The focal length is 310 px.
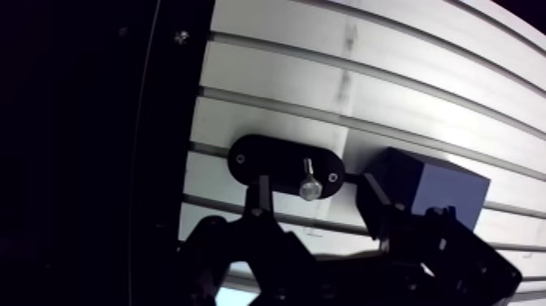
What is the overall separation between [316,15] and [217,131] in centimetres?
13.6

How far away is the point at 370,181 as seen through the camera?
0.163 m

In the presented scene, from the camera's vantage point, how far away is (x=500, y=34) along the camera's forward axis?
247mm

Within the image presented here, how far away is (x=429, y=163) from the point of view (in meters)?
0.216

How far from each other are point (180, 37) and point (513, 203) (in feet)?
1.362

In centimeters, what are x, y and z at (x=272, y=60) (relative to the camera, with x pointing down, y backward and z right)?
(-8.2, -26.0, 1.0)

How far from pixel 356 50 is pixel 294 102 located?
0.074 m

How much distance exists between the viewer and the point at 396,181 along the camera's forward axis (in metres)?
0.243

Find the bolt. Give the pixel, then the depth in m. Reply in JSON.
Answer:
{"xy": [310, 187], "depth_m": 0.226}

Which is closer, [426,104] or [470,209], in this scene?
[470,209]

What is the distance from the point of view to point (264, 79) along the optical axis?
0.264 metres

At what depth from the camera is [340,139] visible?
27.4 centimetres

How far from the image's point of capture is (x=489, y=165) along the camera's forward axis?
27.7 centimetres

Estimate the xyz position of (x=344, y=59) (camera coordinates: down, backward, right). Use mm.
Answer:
(-86, -264, 74)

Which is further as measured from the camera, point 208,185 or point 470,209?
point 208,185

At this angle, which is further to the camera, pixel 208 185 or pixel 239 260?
pixel 208 185

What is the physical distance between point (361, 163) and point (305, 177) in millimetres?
59

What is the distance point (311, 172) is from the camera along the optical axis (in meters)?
0.244
